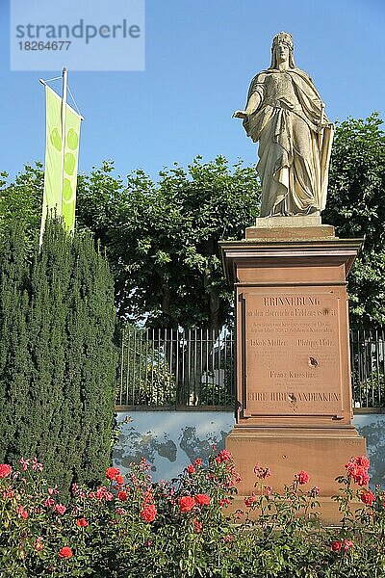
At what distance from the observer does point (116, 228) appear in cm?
2069

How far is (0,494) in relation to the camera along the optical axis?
5.39 m

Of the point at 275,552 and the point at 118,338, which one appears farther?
the point at 118,338

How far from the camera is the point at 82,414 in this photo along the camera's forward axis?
9148mm

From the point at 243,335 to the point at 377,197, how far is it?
1263 centimetres

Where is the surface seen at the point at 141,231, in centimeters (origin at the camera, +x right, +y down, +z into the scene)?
(-144, -161, 2005)

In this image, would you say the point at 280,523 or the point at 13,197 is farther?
the point at 13,197

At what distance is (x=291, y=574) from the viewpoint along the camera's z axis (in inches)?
189

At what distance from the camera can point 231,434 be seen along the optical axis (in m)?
7.04

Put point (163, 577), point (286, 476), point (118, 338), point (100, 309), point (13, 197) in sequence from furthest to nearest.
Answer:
point (13, 197) → point (118, 338) → point (100, 309) → point (286, 476) → point (163, 577)

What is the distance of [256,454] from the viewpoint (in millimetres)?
6977

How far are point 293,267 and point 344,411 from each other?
1589 mm

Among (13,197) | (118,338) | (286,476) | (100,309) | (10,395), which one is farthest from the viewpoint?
(13,197)

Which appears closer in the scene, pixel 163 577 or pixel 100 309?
pixel 163 577

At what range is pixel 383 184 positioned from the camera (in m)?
18.8

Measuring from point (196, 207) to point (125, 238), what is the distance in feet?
7.27

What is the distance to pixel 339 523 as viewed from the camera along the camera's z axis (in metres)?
6.52

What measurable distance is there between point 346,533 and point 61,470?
15.0 ft

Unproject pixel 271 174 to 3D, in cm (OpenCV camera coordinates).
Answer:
(90, -130, 812)

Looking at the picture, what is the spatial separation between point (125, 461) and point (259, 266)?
7.31m

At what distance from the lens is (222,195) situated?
2027 centimetres

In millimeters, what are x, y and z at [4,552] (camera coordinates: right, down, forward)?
(-1319, 1845, 5012)

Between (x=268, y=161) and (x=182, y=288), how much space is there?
11956 mm
